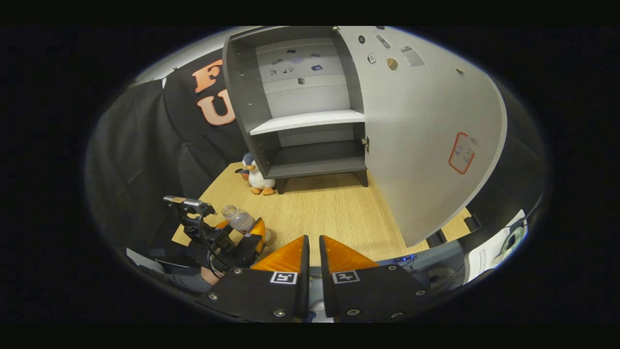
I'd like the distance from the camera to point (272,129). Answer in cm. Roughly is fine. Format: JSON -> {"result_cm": 47}
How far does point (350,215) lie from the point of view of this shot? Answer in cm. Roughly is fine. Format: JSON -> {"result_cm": 50}
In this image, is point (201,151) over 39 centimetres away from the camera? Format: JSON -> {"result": true}
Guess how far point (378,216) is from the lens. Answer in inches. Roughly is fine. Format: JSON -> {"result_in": 19}
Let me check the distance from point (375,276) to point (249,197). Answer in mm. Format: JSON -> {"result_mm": 686}
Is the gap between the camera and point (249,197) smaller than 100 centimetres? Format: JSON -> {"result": true}
